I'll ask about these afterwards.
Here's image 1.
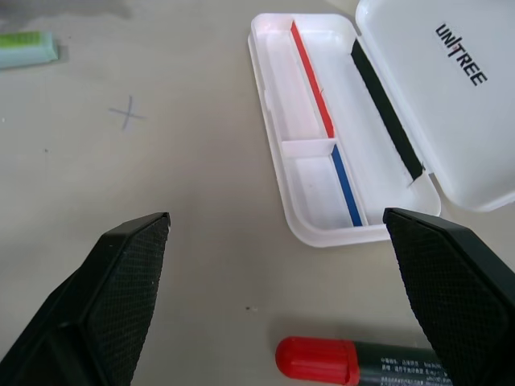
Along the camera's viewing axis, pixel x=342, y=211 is 200 millimeters out.
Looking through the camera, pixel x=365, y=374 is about 152 millimeters away.
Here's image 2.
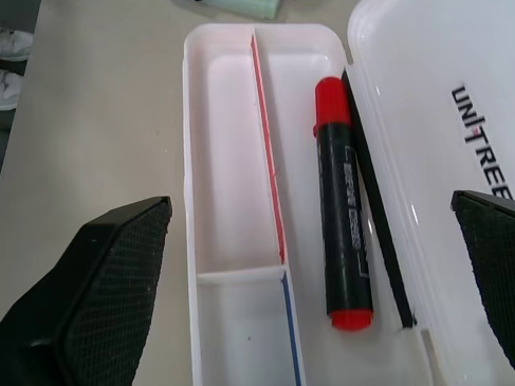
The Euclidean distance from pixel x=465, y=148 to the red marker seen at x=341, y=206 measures 58 millimeters.
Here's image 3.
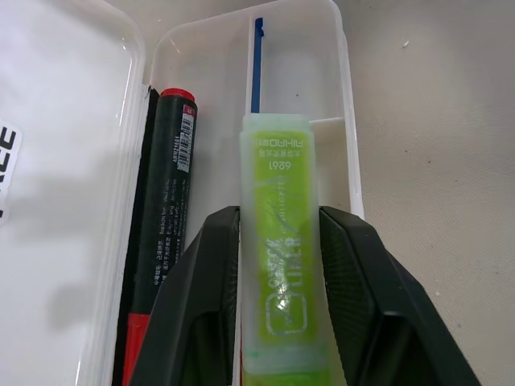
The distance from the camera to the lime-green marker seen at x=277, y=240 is 92 millimeters.
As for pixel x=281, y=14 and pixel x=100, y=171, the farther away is pixel x=281, y=14.
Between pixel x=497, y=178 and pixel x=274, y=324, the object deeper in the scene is pixel x=497, y=178.
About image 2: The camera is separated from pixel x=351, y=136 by 208 millimeters.
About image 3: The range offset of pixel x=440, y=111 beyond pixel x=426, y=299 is 71 millimeters.
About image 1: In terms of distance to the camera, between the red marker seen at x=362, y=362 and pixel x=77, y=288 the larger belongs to the red marker seen at x=362, y=362.
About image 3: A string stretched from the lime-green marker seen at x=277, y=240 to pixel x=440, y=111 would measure 98 millimeters.
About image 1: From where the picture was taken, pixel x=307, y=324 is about 165 millimeters away.
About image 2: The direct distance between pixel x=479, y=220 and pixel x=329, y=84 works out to 145 millimeters.
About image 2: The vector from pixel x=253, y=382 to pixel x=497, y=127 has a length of 140 millimeters.
